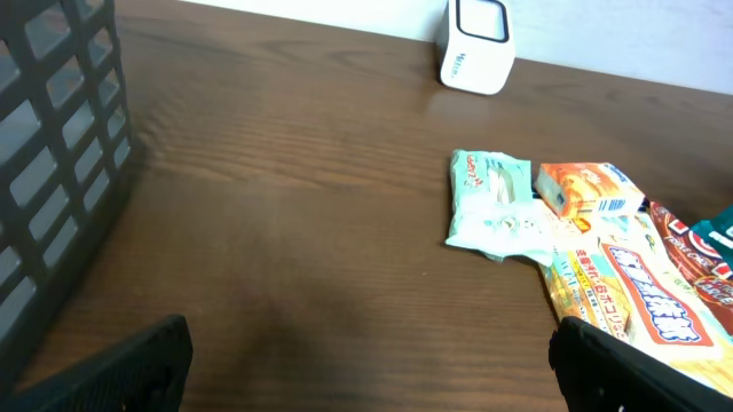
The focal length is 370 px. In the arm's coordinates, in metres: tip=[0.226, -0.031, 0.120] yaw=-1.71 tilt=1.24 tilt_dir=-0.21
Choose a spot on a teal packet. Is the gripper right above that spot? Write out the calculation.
Teal packet: pixel (714, 229)
Spot straight below the gripper: below the picture
Error right in the picture ≈ 0.350 m
Error up in the picture ≈ 0.185 m
Picture right, in the arm's axes = (cos(yaw), sin(yaw)) = (cos(-1.71), sin(-1.71)) = (-0.139, -0.990)
Picture up, in the arm's axes = (-sin(yaw), cos(yaw)) = (0.990, -0.139)
Move = error right × picture right + error up × picture up = 0.350 × (-0.139, -0.990) + 0.185 × (0.990, -0.139) = (0.135, -0.372) m
New position = tip + move = (0.226, -0.031) + (0.135, -0.372) = (0.361, -0.403) m
Length of the move = √(0.135² + (-0.372)²) = 0.396 m
Lined up (within 0.02 m)? 0.396 ≥ 0.02, so no
